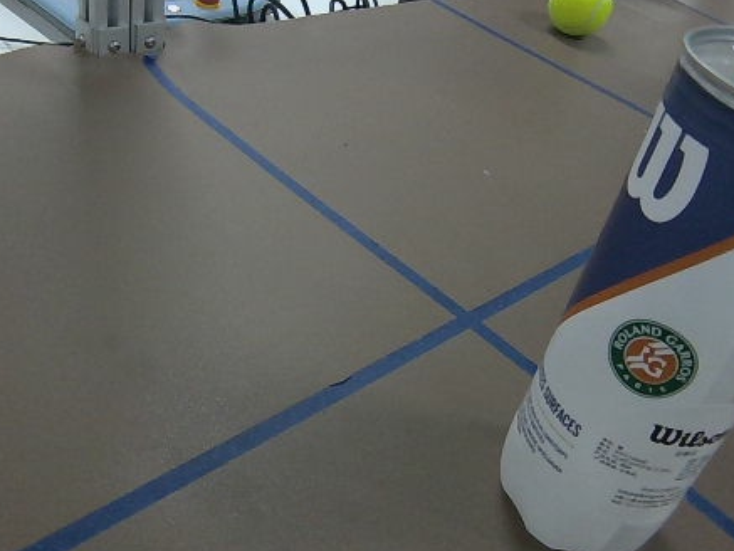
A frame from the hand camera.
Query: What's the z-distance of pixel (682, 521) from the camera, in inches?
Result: Looks like 14.5in.
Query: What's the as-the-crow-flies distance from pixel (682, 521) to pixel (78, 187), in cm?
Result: About 38.5cm.
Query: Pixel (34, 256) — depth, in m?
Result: I'd say 0.423m.
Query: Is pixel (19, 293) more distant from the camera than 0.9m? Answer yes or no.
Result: no
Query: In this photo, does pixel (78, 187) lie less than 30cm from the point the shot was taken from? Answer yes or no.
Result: no
